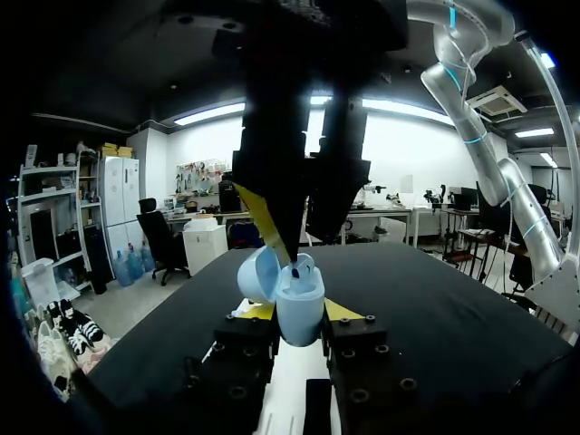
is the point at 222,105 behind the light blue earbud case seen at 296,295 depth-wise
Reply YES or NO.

YES

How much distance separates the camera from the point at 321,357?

around 18.7 centimeters

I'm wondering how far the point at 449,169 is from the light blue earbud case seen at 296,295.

around 421.6 centimeters

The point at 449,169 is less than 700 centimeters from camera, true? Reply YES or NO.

YES

